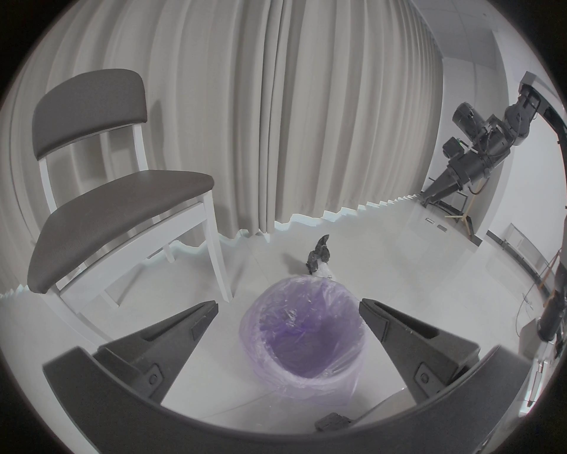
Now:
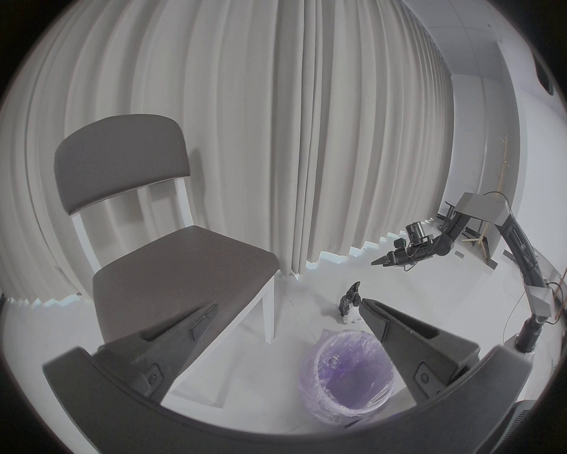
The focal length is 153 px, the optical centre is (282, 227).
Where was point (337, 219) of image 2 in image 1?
[308, 178]
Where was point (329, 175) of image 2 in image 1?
[297, 127]
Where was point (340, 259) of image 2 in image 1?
[313, 222]
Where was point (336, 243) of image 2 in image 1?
[308, 204]
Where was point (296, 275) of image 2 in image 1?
[264, 235]
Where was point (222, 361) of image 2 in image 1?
hidden
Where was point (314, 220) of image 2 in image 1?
[283, 176]
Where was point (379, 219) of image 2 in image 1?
[355, 184]
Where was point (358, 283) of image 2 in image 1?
[326, 236]
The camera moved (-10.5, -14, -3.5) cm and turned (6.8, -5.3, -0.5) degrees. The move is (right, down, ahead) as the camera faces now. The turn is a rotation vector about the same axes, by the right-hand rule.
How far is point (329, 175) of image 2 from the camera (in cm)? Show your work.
Match in image 1: (297, 127)
Lens distortion: too large to triangulate
Estimated depth ~ 75.3 cm
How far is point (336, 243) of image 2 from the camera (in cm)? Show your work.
Match in image 1: (308, 204)
Lens distortion: small
Corrected for the turn = (308, 204) rotated by (-6.8, 5.3, 0.5) degrees = (323, 222)
Disparity in y = 222 - 243 = -21 px
Pixels from centre = 222 - 227 = -5 px
Depth = (focal length * move down - pixels from centre * move ahead) / disparity = (153 * (-14) - (-5) * (-3.5)) / (-21) = (-2142 - 17.5) / (-21) = -2159.5 / (-21) = 102.8 cm
